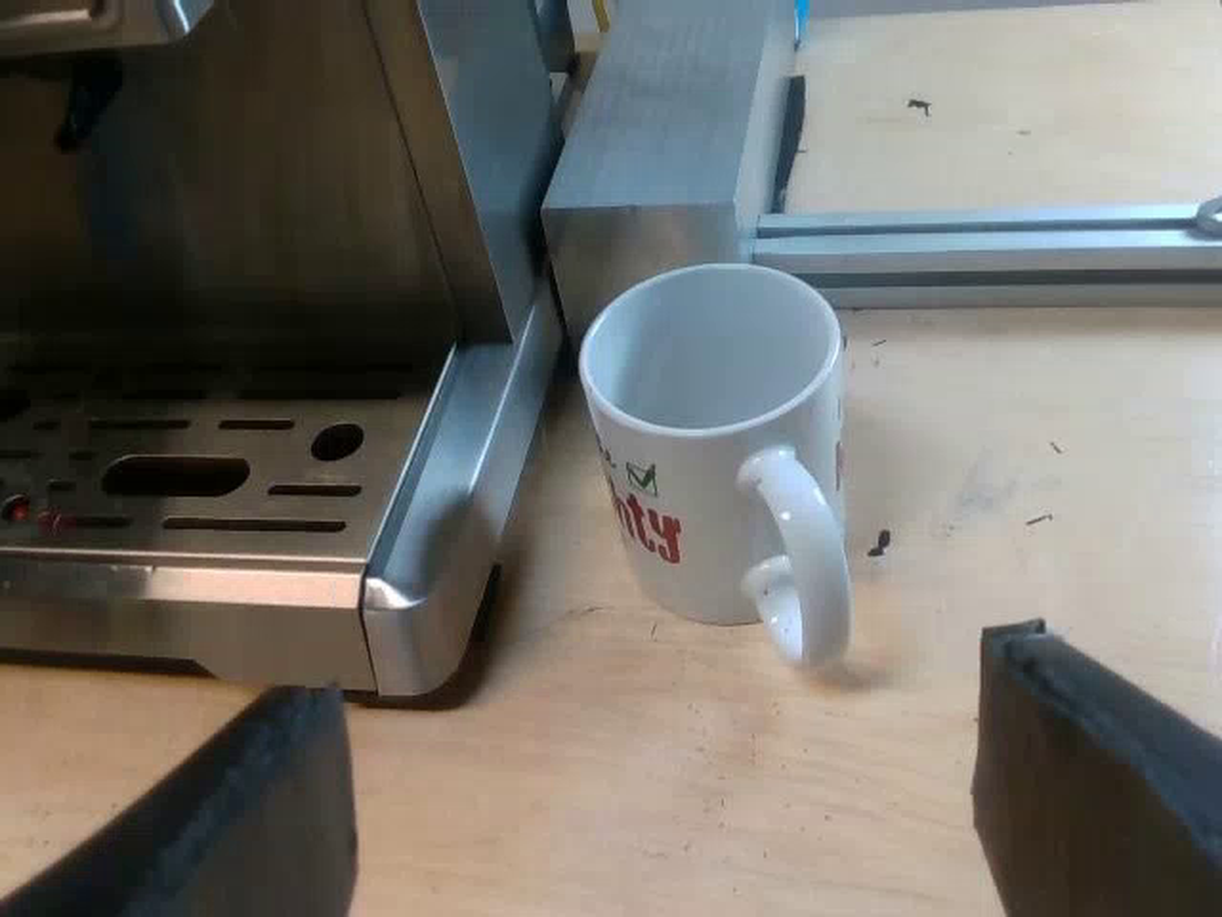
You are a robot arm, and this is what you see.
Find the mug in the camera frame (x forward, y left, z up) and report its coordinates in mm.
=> (409, -29, 41)
